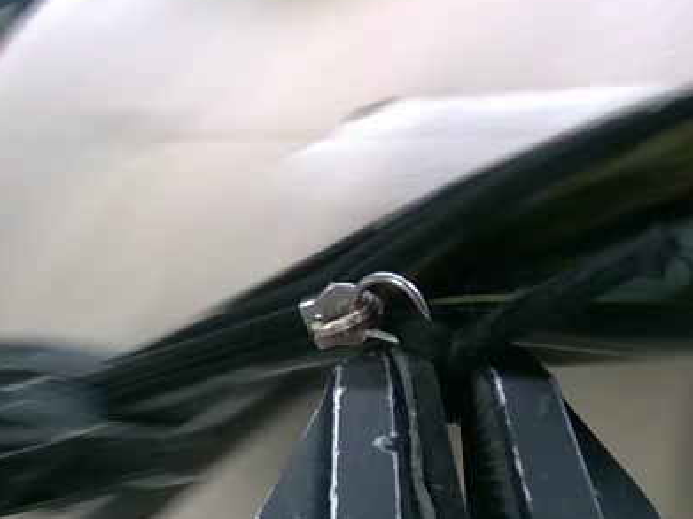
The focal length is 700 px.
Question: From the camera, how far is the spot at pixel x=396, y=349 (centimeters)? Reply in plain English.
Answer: From the lens, the spot at pixel x=396, y=349 is about 8.5cm away.

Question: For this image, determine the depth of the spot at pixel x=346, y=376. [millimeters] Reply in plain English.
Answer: Looking through the camera, the spot at pixel x=346, y=376 is about 78mm away.

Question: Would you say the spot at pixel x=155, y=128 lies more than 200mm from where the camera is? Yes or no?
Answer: Yes.

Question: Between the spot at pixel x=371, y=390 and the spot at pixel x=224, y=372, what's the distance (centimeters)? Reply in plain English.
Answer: In the real scene, the spot at pixel x=371, y=390 and the spot at pixel x=224, y=372 are separated by 3.7cm, point to point.

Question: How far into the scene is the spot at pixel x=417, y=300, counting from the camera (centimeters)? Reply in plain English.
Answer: From where the picture was taken, the spot at pixel x=417, y=300 is about 9.2cm away.

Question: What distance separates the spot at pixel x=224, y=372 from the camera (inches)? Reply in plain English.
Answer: The estimated depth of the spot at pixel x=224, y=372 from the camera is 4.1in.

